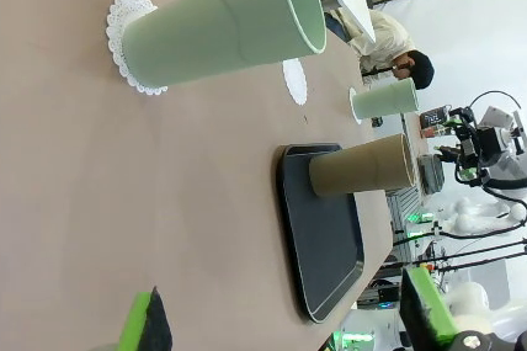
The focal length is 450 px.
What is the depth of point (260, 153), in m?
0.574
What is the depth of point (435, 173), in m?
2.672
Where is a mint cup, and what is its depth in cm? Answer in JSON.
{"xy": [256, 16], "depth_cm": 30.7}
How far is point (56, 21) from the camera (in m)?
0.296
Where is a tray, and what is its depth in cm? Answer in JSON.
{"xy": [323, 232], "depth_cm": 70.6}
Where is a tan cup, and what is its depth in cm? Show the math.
Position in the image: (377, 164)
Edge pixels: (310, 181), (410, 159)
Size in pixels = √((410 - 310)² + (181 - 159)²) = 102 px
True size ≈ 16.2 cm
Distance from the camera = focal length × true size / size in pixels = 450 × 16.2 / 102 = 71.5 cm
